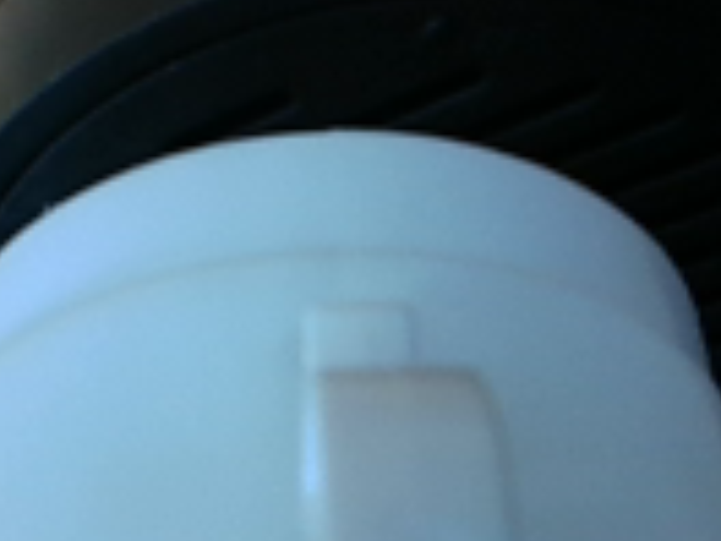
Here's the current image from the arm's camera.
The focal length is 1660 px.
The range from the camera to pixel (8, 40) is 17.1 cm.
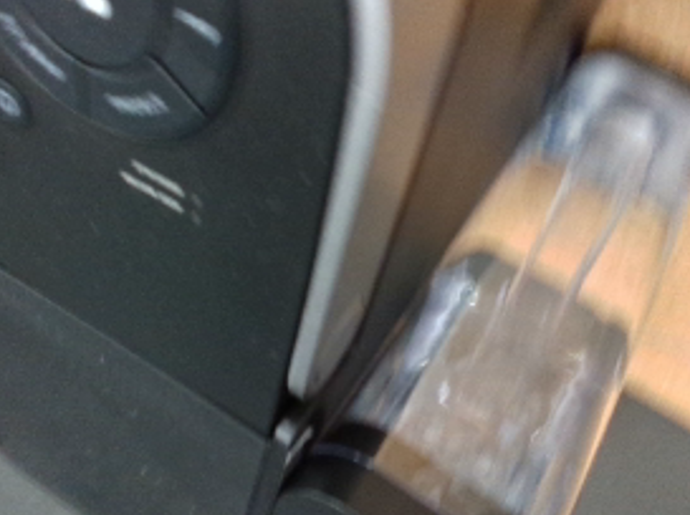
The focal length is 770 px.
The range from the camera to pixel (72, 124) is 16.5 cm.
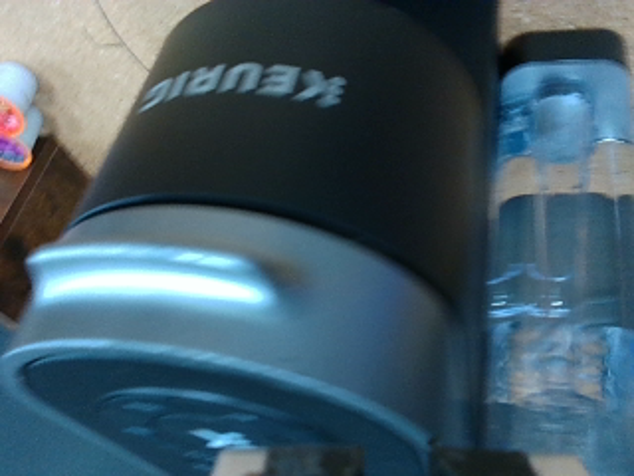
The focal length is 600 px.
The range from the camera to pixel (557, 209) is 34.0 cm.
